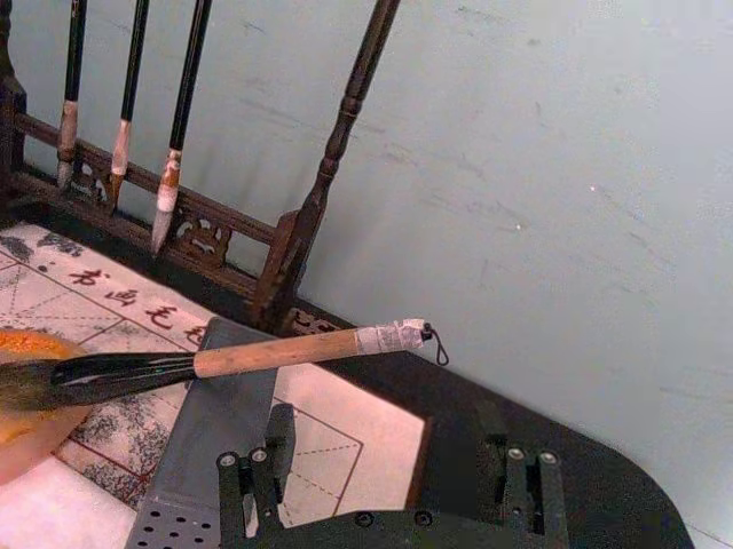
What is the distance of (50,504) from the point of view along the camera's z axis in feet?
0.70

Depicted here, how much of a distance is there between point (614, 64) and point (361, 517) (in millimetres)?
353

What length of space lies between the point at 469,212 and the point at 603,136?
0.12 meters

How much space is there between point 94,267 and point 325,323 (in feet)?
0.67

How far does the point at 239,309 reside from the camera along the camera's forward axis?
40.2cm

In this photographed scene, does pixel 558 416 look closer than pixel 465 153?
No

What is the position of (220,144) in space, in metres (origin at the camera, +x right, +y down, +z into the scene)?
(-0.138, -0.125, 0.432)

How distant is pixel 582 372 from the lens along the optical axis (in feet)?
1.35

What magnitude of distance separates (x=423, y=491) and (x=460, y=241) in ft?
0.68

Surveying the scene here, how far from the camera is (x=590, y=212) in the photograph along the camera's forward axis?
363mm

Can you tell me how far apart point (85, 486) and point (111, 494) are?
13 mm

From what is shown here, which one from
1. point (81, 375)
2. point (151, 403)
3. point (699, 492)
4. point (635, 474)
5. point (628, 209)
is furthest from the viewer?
point (699, 492)

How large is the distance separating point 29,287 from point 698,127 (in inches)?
19.85

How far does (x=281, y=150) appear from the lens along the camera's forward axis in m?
0.42

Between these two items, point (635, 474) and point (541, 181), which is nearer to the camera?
point (541, 181)

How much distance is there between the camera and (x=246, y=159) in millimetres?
429

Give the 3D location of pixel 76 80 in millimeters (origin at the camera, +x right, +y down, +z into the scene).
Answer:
(-191, -130, 297)

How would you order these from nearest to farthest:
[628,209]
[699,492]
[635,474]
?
[628,209] < [635,474] < [699,492]

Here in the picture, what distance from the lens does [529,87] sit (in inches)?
13.49

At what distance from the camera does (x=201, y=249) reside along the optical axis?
1.095ft

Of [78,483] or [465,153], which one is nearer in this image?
[78,483]

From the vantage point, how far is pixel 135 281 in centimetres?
38.0

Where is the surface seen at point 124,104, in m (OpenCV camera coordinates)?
(-0.158, -0.112, 0.294)
